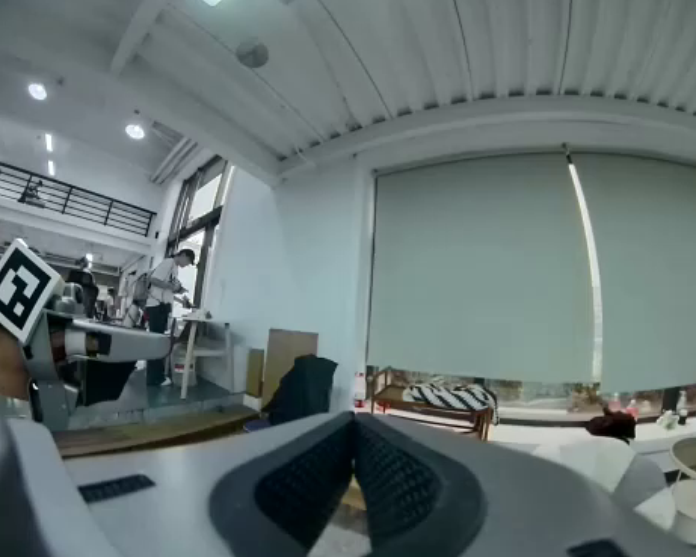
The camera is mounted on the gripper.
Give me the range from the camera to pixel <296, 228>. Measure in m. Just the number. 2.249
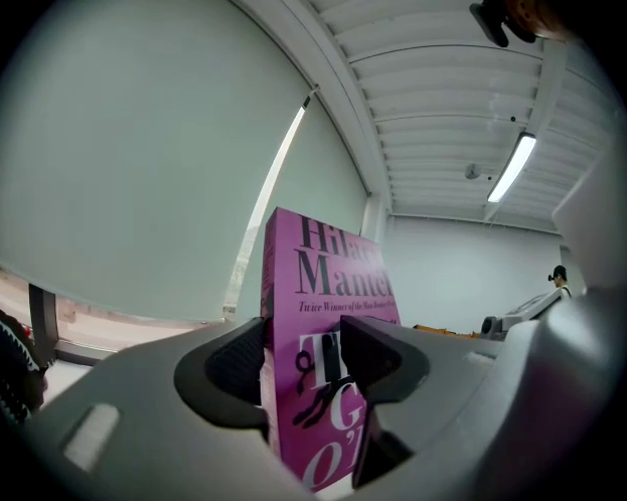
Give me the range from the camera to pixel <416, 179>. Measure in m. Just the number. 2.084
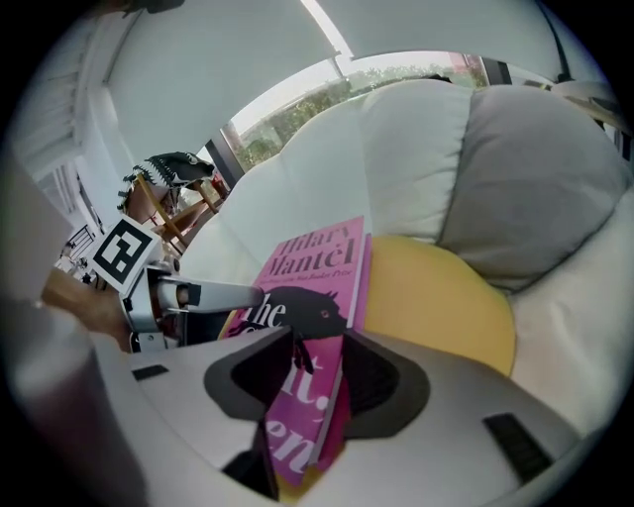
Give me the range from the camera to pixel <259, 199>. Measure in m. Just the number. 0.358
